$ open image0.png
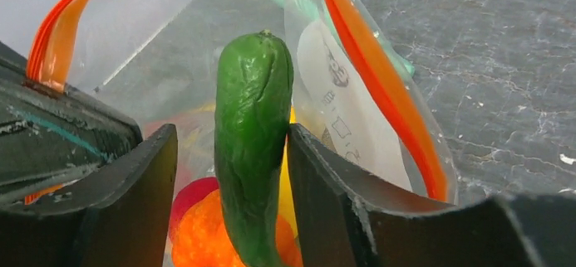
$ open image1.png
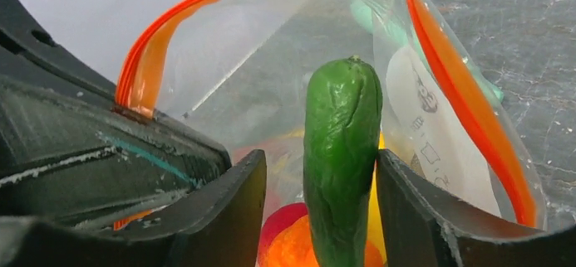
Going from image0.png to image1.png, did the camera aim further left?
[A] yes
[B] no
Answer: A
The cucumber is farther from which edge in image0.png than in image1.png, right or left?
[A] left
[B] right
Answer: B
